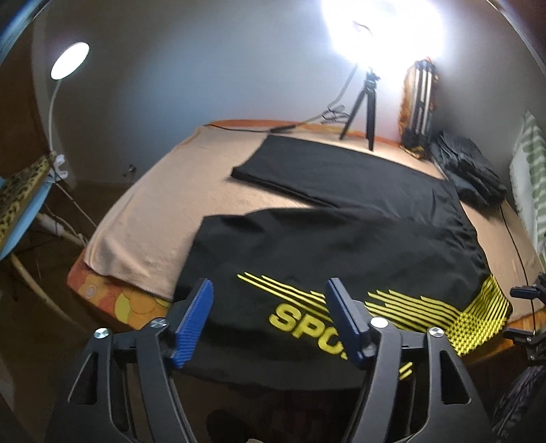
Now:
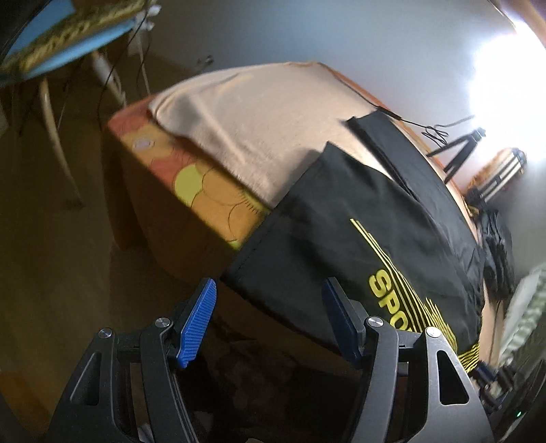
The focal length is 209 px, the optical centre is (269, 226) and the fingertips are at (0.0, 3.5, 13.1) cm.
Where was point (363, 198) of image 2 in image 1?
[252, 246]
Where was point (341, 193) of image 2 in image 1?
[225, 257]
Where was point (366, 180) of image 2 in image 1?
[251, 227]
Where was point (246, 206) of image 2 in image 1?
[158, 308]
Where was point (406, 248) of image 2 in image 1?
[319, 262]
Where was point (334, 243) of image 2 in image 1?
[226, 305]
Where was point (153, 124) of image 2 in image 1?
[91, 272]
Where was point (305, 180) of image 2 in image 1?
[188, 267]
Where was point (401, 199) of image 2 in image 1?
[297, 219]
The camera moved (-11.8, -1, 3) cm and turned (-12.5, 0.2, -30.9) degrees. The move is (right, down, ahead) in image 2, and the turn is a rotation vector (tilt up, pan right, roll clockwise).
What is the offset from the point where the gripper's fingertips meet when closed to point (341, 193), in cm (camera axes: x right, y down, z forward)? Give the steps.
Same point in image 1: (225, 257)
Lens distortion: small
With the camera's turn undone = (225, 257) rotated by (12.5, -0.2, 30.9) degrees = (226, 186)
Disparity in x = 226 - 341 = -115 px
Pixels from centre = 226 - 269 = -43 px
Depth = (focal length · move right - pixels from centre · move ahead) / disparity = (209 · (-11.8) - (-43) · 3) / (-115) = (-2466.2 - (-129)) / (-115) = -2337.2 / (-115) = 20.3 cm
Right of the camera ≈ 7.4 cm
Down from the camera ≈ -3.5 cm
From the fingertips = (right, down, depth) - fingertips = (7.4, -3.5, 20.3) - (0.0, 3.5, 13.1) = (7.4, -7.0, 7.2) cm
If I closed now, would that point be between the fingertips? no
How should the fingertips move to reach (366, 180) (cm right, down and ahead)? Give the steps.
Same point in image 1: (251, 227)
Lens distortion: too large to triangulate
Estimated depth ≈ 21.5 cm
Right of the camera ≈ 11.0 cm
Down from the camera ≈ -5.3 cm
From the fingertips = (right, down, depth) - fingertips = (11.0, -5.3, 21.5) - (0.0, 3.5, 13.1) = (11.0, -8.8, 8.4) cm
If I closed now, would that point be between the fingertips? no
